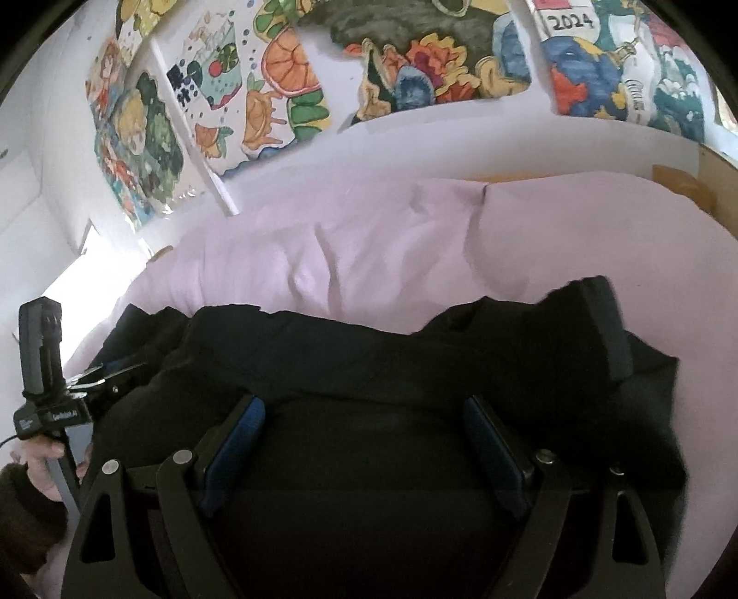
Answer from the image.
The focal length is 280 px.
From the lens, the surface at 227,226 is about 38.5 centimetres away.
In the real scene, the surface at 590,239 and the surface at 184,123 are separated by 61.5 centimetres, point to point.
In this image, the depth of the surface at 524,238 is roughly 17.8 centimetres.
The camera sees the surface at 163,265 at a depth of 36.8 centimetres.
The image puts the surface at 400,271 at a depth of 20.3 centimetres.
